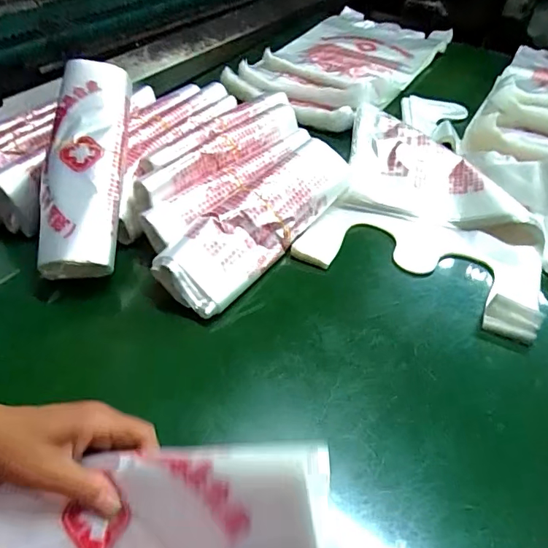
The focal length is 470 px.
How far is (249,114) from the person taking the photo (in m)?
0.72

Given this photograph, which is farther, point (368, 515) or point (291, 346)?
point (291, 346)

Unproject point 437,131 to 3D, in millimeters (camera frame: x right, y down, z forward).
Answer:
(282, -246, 817)

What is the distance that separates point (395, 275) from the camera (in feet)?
1.95

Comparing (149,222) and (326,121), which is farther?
(326,121)

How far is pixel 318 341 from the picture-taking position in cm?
51.3

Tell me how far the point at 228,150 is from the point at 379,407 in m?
0.40

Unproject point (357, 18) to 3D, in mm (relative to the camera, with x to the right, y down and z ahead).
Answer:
(213, -649, 1202)

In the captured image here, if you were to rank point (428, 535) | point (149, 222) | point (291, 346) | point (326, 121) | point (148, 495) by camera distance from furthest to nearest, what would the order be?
point (326, 121) → point (149, 222) → point (291, 346) → point (428, 535) → point (148, 495)

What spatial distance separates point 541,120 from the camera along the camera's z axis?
0.79 meters

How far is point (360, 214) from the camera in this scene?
67.2 centimetres

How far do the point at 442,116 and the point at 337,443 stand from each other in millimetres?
687

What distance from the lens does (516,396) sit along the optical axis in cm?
47.8

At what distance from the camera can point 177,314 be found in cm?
53.7

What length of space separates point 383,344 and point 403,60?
30.18 inches

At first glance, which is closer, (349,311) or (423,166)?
(349,311)

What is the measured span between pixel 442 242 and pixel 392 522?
0.37 meters

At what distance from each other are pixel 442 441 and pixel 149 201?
414 mm

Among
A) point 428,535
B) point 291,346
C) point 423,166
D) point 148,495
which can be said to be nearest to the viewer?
point 148,495

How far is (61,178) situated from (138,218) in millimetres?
97

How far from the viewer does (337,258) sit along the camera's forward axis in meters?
0.62

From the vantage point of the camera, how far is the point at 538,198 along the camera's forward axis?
25.79 inches

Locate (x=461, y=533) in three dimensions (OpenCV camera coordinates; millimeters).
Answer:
(152, 210, 384)
